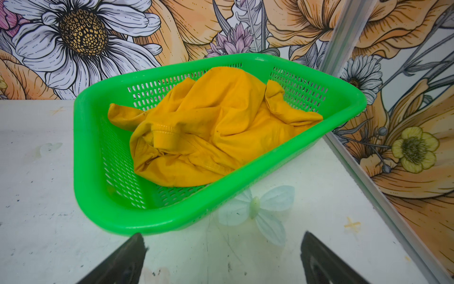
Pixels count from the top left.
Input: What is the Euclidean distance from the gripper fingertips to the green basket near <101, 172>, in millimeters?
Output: 116 mm
